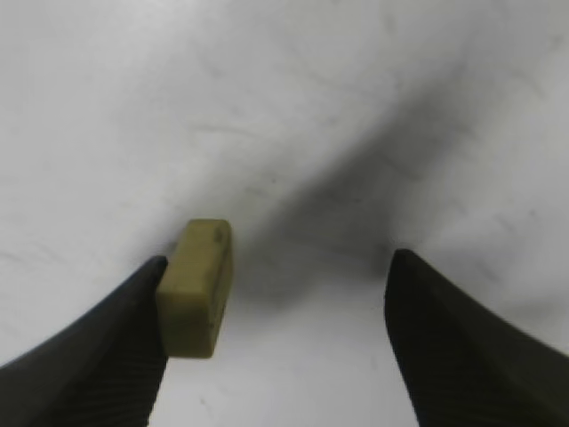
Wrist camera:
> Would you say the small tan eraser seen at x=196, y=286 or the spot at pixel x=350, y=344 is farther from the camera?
The spot at pixel x=350, y=344, it's more distant.
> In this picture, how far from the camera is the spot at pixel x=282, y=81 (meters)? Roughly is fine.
It's about 0.10 meters away.
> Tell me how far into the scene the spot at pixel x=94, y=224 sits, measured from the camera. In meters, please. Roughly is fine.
It's 0.13 meters away.
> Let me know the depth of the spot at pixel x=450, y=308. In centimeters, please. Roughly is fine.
9 centimeters or so.
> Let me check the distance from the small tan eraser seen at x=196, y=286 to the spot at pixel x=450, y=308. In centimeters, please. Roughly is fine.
They're about 5 centimeters apart.
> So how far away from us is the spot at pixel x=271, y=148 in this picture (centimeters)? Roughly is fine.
Approximately 11 centimeters.
